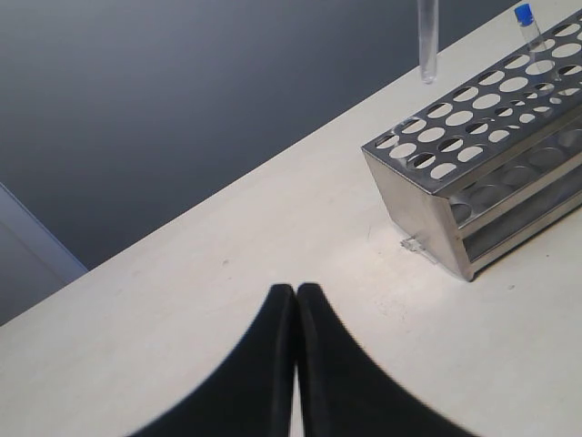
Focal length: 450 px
How much larger is the depth of the spot at pixel 54,233 than that of the spot at pixel 16,321? [cm] Roughly is fine. 37 centimeters
How much larger is the depth of the spot at pixel 129,163 than that of the spot at pixel 421,274? [cm] Roughly is fine. 65 centimeters
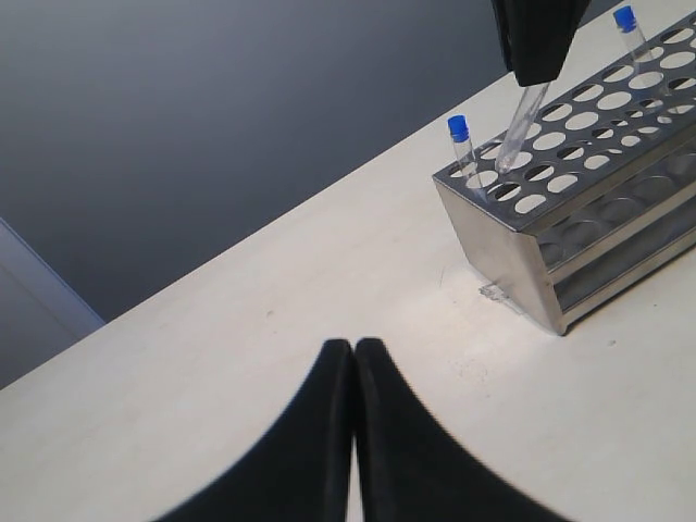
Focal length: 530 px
How much larger is the depth of the spot at pixel 458,196 than that of the spot at pixel 538,256? [cm] Roughly is fine. 5 centimeters
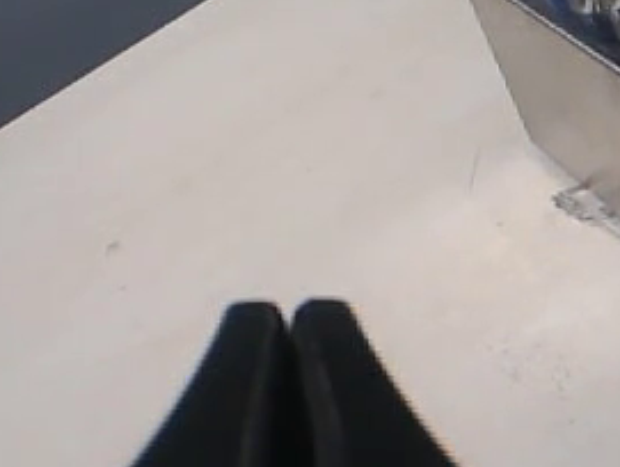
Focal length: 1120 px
How much larger is the depth of the spot at pixel 161,97 than that of the spot at pixel 522,175? [cm] Roughly is fine. 19 centimeters
